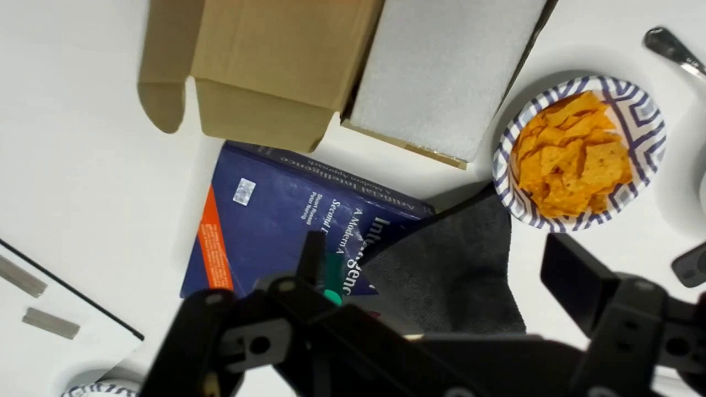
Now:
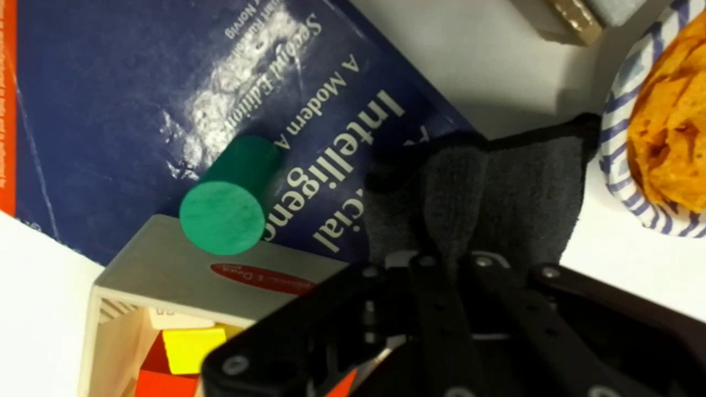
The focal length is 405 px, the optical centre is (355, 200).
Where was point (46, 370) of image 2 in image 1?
[260, 381]
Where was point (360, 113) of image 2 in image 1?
[370, 229]
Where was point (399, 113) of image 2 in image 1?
[388, 223]
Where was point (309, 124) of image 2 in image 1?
[349, 240]
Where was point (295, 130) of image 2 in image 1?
[344, 244]
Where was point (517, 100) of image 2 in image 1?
[454, 185]
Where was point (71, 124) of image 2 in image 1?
[251, 270]
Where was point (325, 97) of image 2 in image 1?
[352, 227]
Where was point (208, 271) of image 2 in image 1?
hidden
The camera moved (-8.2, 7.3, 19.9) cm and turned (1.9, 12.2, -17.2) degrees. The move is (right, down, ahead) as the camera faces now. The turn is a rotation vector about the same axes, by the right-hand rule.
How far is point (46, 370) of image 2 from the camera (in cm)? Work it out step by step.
Same point in image 1: (260, 381)
Lens distortion: small
Without the rotation = (260, 381) rotated by (-1.9, -12.2, 17.2) degrees = (103, 361)
Parallax in x = 103 - 46 = 57 px
Pixels from centre = 103 - 355 = -252 px
Depth = (focal length * move right - pixels from centre * move ahead) / parallax = (405 * (-8.2) - (-252) * 19.9) / 57 = (-3321 - (-5014.8)) / 57 = 1693.8 / 57 = 29.7 cm
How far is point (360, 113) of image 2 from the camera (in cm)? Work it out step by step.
Same point in image 1: (370, 229)
Lens distortion: small
Without the rotation = (370, 229) rotated by (-1.9, -12.2, 17.2) degrees = (273, 233)
Parallax in y = 233 - 113 = 120 px
Pixels from centre = 233 - 200 = 33 px
Depth = (focal length * move down - pixels from centre * move ahead) / parallax = (405 * 7.3 - 33 * 19.9) / 120 = (2956.5 - 656.7) / 120 = 2299.8 / 120 = 19.2 cm
